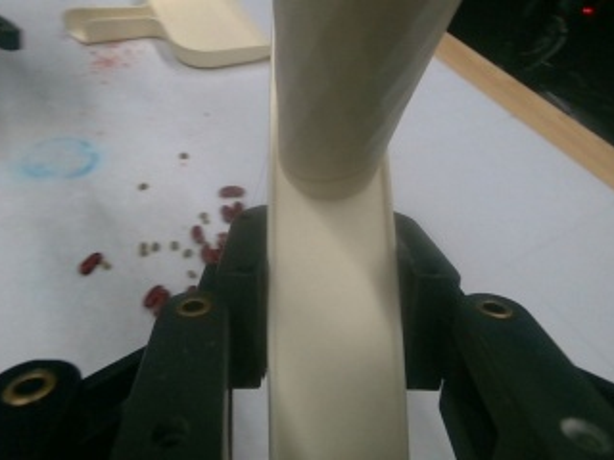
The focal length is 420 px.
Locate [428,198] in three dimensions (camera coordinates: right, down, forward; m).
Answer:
(0.092, -0.024, 0.320)

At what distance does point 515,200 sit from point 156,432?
1.120 ft

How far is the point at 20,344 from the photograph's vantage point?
0.670ft

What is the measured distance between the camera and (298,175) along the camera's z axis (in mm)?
95

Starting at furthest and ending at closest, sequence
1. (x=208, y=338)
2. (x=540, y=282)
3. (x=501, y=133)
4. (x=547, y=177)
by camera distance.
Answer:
1. (x=501, y=133)
2. (x=547, y=177)
3. (x=540, y=282)
4. (x=208, y=338)

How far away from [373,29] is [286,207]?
45 millimetres

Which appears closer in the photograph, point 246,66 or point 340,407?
point 340,407

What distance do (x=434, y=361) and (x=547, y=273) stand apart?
251 millimetres

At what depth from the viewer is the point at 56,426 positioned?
0.05 meters

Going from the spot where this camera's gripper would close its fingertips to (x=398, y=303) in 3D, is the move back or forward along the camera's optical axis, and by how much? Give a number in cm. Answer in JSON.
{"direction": "back", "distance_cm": 2.8}

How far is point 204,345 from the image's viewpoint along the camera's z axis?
0.06 meters

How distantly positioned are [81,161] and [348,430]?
0.28m

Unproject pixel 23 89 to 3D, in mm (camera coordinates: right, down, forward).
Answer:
(-232, -116, 328)

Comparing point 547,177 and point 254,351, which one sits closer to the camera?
point 254,351

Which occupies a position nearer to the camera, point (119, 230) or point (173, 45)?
point (119, 230)

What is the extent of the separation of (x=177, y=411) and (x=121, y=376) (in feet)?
0.07

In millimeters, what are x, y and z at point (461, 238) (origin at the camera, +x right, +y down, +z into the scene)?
(108, 6, 299)

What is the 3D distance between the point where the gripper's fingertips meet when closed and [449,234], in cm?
21.1

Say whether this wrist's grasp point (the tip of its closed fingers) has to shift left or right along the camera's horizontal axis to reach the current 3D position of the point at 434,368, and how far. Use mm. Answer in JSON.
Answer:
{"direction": "right", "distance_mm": 21}

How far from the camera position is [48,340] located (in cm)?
20.8

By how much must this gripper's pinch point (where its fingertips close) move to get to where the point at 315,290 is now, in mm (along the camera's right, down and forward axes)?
(-2, 6, -27)

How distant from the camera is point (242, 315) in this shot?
0.08 metres

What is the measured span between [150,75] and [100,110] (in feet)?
0.20

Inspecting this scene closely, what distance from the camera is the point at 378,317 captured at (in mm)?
83

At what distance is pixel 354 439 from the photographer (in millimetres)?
74

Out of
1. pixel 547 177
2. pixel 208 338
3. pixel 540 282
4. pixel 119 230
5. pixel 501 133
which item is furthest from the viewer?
pixel 501 133

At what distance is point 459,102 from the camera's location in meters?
0.41
